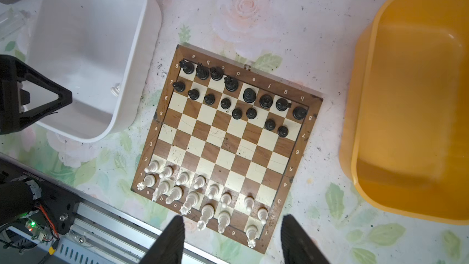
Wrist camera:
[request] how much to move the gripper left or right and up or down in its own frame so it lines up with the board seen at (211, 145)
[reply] To center the board seen at (211, 145) on the tool axis, the gripper moves 3.1cm to the left and 7.7cm down.
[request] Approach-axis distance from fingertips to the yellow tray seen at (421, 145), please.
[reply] Looks like 15.8cm.
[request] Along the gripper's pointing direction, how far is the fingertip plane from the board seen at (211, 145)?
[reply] 18.2cm forward.
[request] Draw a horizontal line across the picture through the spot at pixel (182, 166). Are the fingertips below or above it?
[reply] In the picture, the fingertips are below the spot at pixel (182, 166).
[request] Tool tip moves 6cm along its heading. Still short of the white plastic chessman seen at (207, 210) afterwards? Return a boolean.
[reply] True
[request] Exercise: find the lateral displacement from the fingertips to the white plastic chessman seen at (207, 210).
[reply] Estimate: 3.6cm to the left.
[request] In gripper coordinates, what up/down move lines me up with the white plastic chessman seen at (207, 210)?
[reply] Go 15.6cm down.
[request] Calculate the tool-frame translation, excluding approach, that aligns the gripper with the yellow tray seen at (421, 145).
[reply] The gripper should go 27.6cm to the right and 6.2cm down.
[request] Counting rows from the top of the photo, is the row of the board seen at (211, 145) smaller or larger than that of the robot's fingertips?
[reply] The row number is smaller for the board seen at (211, 145).
